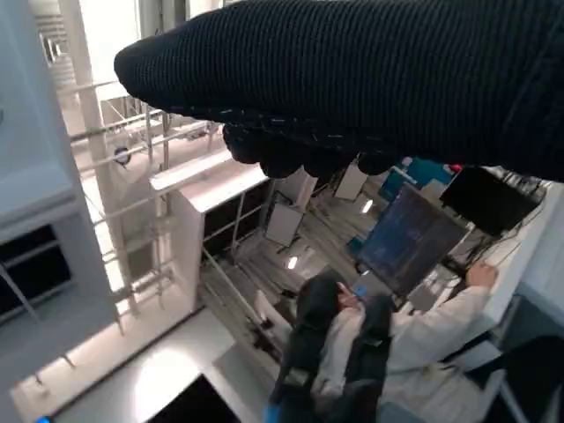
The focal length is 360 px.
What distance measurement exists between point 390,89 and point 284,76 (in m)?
0.019

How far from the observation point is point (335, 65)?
5.8cm

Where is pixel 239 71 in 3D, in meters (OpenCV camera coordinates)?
(-0.008, -0.026, 0.066)

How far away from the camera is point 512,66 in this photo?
0.047 m

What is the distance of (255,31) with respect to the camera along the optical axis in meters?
0.063

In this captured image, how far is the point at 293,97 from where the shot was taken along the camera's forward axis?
0.209 ft

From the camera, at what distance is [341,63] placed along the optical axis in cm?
5.8

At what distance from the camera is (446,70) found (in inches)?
2.01

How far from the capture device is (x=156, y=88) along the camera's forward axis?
0.252ft

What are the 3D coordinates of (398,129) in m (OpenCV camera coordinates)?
(0.019, -0.013, 0.058)

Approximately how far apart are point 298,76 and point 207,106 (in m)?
0.023

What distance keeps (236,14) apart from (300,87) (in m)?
0.019

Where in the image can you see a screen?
(404, 238)

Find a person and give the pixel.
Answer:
(428, 339)

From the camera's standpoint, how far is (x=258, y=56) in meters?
0.063
